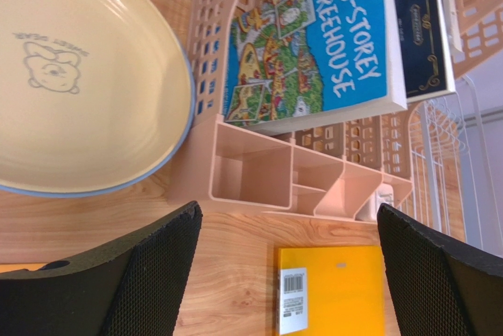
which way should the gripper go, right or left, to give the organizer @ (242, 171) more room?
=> right
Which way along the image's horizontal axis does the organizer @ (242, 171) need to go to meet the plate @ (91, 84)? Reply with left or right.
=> left
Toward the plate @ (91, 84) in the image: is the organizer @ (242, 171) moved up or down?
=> up
